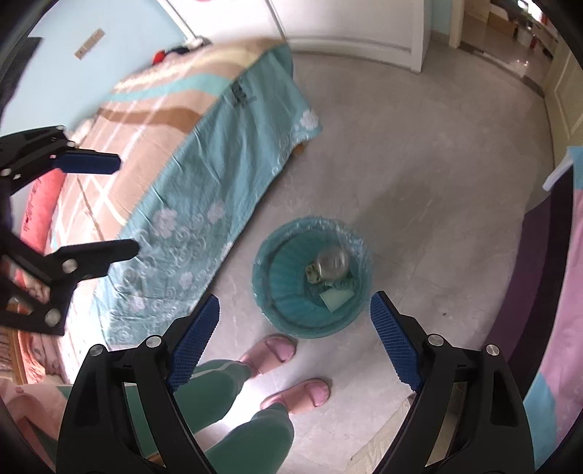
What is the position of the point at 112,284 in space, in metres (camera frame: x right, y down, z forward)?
(-0.410, 0.105, 0.366)

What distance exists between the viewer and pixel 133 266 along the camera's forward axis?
0.398 metres

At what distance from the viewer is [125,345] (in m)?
0.390

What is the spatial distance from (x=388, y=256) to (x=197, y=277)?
0.540 meters

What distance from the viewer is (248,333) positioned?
0.648m

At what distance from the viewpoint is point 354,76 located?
0.810 meters

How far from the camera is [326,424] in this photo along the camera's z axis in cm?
49.6

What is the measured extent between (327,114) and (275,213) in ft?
1.504

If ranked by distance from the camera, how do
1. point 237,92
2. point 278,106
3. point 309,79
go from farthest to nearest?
point 309,79, point 278,106, point 237,92

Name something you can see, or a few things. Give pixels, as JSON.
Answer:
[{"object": "clear bottle", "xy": [332, 261]}, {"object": "teal-lined trash bin", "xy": [288, 263]}]

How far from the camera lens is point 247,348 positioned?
634 mm

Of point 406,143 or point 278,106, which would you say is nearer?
point 278,106

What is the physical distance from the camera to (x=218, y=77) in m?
0.376

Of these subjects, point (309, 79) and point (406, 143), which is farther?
point (309, 79)

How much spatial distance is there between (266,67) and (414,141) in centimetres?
54.4

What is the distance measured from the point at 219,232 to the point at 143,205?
238 mm

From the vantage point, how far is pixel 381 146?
67.2 centimetres

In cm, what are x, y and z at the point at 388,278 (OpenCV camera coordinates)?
(25.3, 10.7, 55.4)
